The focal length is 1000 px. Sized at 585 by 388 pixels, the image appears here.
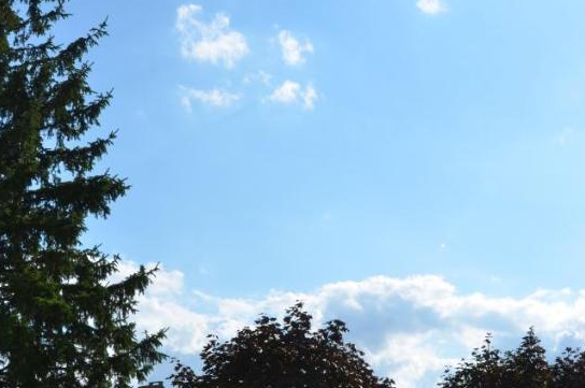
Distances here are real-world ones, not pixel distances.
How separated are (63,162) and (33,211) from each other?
43.1 inches

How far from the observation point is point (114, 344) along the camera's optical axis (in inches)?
679

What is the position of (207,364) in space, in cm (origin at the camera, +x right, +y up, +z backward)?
(-149, -301, -1762)

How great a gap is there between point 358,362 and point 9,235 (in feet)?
20.9

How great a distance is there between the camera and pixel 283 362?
56.1ft

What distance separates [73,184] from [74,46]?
2925 millimetres

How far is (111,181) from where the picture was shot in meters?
17.8

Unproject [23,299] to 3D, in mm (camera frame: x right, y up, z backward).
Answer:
(-4202, -1682, -16155)

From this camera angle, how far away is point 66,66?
1901 centimetres

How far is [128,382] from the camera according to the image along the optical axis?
665 inches

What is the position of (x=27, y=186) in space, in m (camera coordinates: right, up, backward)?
(-4.53, 0.09, -17.90)

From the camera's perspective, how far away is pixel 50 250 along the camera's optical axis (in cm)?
1761

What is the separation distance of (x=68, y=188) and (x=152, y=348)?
3.10 m

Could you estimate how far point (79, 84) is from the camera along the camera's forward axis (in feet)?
61.3

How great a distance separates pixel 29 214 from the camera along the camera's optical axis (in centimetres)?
1764

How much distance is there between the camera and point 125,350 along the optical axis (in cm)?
1719
